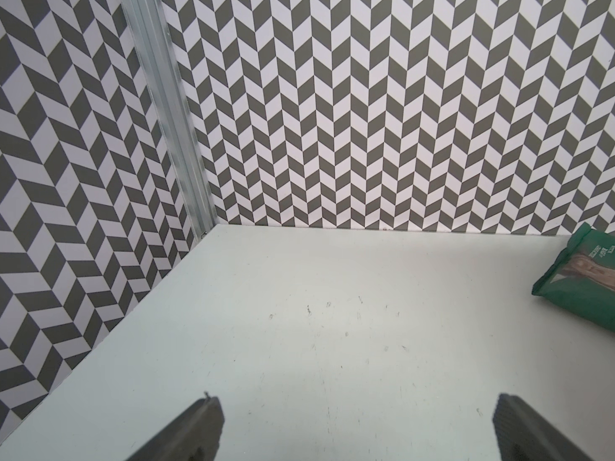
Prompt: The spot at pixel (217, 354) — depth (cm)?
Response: 27.7 cm

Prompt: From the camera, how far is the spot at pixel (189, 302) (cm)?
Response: 34.3 cm

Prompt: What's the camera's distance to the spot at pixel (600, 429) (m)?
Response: 0.179 m

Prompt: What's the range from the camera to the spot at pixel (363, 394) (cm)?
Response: 22.2 cm

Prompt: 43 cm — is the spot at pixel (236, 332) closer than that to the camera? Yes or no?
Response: Yes

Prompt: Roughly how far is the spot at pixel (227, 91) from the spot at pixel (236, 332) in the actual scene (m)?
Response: 0.316 m

